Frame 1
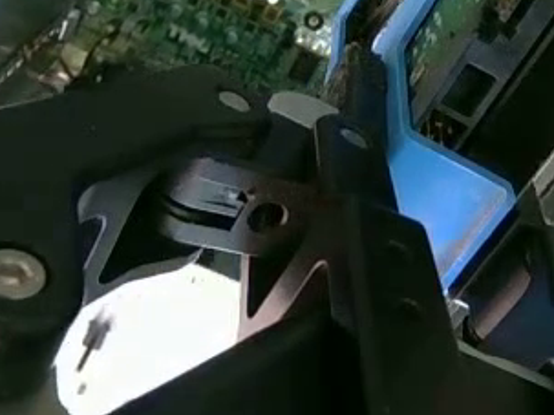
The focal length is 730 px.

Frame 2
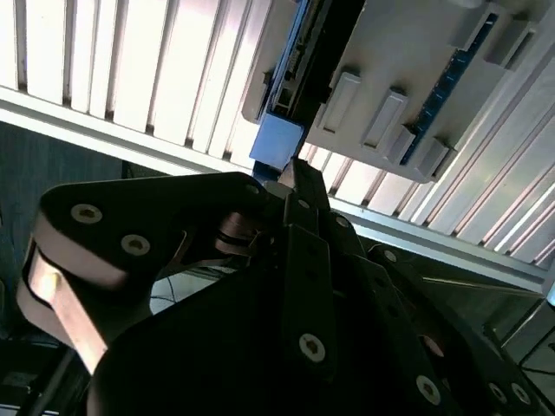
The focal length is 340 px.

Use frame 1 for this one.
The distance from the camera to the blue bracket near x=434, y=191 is 13 cm.
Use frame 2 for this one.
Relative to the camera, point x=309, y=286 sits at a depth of 8 cm.
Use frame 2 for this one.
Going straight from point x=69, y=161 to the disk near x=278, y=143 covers 137 cm.
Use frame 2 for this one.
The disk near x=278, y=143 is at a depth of 18 cm.
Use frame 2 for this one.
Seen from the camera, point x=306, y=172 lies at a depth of 15 cm.
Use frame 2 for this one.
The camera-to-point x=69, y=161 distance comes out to 129 cm.
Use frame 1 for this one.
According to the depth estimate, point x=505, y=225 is 13 cm from the camera.
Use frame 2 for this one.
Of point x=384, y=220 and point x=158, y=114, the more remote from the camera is point x=384, y=220.
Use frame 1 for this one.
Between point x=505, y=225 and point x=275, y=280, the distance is 5 cm.
